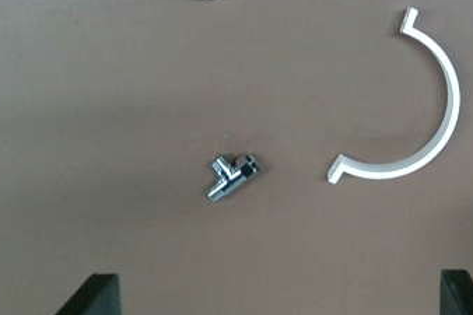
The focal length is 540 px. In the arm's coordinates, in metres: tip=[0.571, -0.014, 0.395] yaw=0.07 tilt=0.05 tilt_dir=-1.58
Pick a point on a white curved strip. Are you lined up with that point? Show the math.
White curved strip: pixel (377, 171)
Spot straight below the gripper: (309, 87)
Gap right in the image ≈ 0.068 m
Gap up in the image ≈ -0.087 m
Image right, in the arm's axes = (cos(yaw), sin(yaw)) = (cos(0.07), sin(0.07)) = (0.998, 0.070)
Image up, in the arm's axes = (-sin(yaw), cos(yaw)) = (-0.070, 0.998)
Move = gap right × image right + gap up × image up = 0.068 × (0.998, 0.070) + (-0.087) × (-0.070, 0.998) = (0.074, -0.082) m
Target = tip + move = (0.571, -0.014) + (0.074, -0.082) = (0.645, -0.096) m
Length of the move = √(0.074² + (-0.082)²) = 0.110 m
Lined up (within 0.02 m)? 0.110 ≥ 0.02, so no
